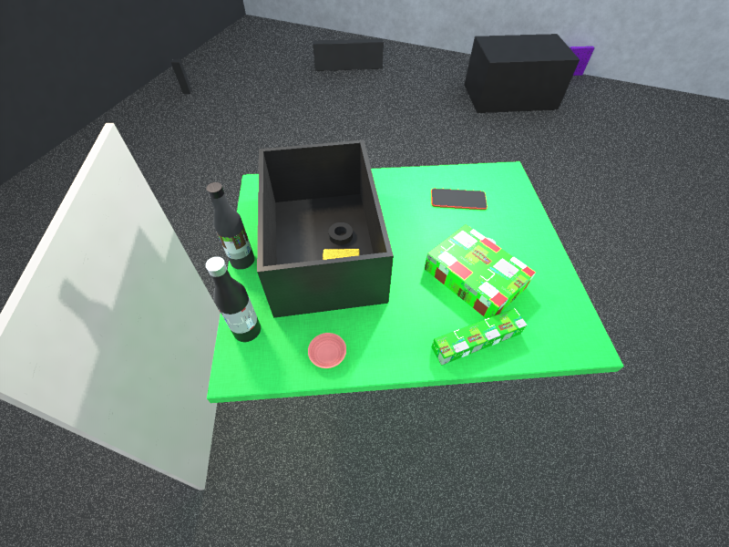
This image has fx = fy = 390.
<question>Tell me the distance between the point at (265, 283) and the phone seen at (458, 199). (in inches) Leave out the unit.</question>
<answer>23.8</answer>
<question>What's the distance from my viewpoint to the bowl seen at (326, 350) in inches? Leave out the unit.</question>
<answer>32.0</answer>
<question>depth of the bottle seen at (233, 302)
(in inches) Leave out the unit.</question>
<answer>28.1</answer>
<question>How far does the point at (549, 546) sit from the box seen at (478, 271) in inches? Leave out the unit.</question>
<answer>45.1</answer>
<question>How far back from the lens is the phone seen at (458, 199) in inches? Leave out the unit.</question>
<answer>42.7</answer>
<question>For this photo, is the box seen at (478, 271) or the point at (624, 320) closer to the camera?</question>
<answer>box seen at (478, 271)</answer>
